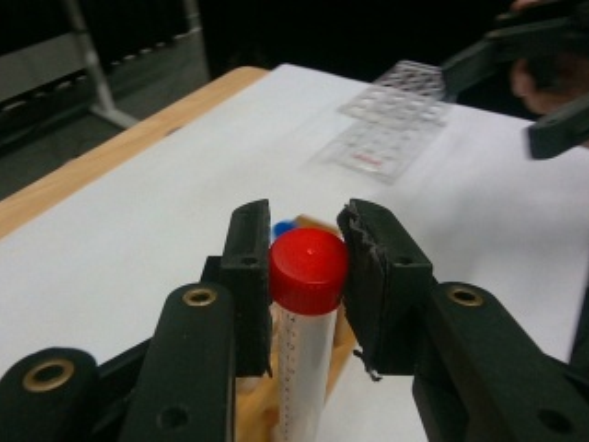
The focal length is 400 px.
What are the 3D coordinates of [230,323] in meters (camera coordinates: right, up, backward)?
(-0.010, -0.016, -0.063)

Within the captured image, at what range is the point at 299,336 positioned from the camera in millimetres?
96

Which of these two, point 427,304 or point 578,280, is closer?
point 427,304

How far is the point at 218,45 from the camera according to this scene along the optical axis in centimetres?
156.4

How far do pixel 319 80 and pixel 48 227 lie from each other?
0.465 metres

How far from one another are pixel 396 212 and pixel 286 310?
35.4cm

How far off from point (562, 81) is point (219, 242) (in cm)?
30.5

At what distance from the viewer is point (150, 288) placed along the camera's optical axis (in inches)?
14.09

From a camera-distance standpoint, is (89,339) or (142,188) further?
(142,188)

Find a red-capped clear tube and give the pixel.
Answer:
(304, 277)

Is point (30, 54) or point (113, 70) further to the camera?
point (113, 70)

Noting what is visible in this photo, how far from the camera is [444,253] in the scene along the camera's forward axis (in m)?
0.385

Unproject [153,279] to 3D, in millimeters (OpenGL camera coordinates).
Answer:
(-132, -54, -366)

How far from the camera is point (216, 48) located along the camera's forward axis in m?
1.576

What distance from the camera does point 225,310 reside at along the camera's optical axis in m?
0.066

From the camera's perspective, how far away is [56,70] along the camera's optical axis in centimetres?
162.3

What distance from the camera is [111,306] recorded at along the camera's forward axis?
344mm

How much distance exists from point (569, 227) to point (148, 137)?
1.760ft
